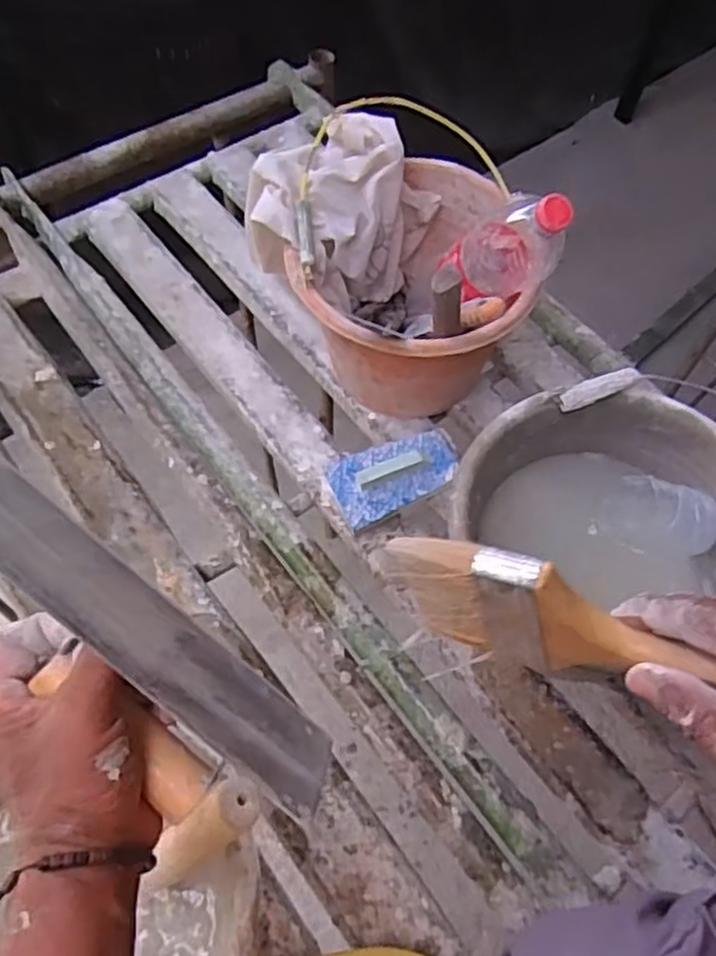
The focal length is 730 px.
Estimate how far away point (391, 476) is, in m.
0.827
